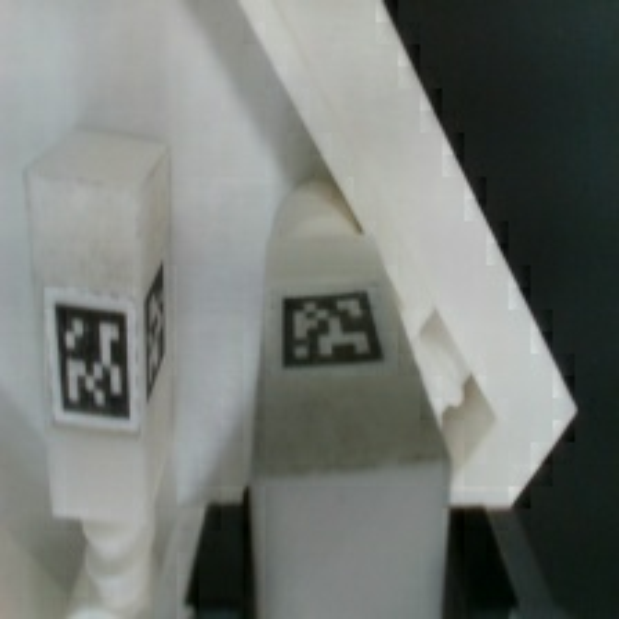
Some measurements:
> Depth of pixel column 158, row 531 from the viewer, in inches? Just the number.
7.1
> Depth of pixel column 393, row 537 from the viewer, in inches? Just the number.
2.6
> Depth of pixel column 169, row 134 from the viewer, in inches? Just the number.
5.8
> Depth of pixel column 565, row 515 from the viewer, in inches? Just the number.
7.4
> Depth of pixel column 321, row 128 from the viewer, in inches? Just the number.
4.8
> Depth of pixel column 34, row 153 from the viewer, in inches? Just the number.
5.8
